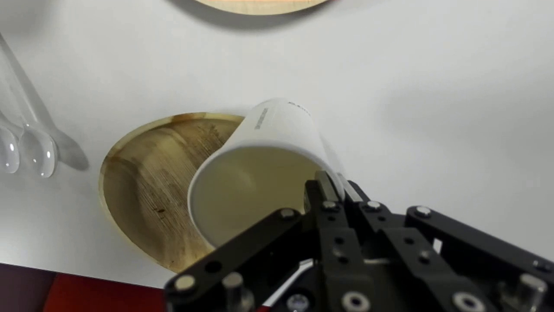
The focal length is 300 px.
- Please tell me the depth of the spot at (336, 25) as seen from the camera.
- 26.5 centimetres.
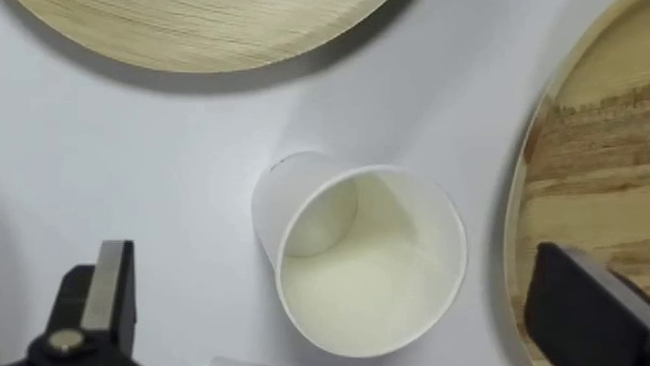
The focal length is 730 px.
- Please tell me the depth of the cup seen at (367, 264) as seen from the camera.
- 37.0 centimetres.
